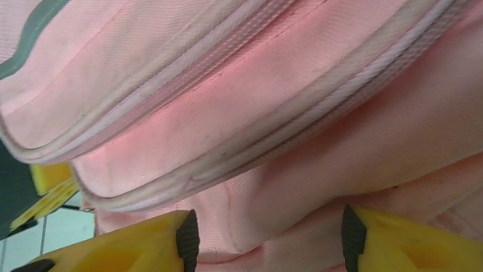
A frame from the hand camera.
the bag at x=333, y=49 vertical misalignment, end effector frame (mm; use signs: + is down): -49
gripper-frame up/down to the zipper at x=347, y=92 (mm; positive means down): -40
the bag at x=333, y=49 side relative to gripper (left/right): right
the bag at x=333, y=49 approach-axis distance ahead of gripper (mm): 9
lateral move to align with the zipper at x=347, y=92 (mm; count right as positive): 18
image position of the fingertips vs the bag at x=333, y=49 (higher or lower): lower
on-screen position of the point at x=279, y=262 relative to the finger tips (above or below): below
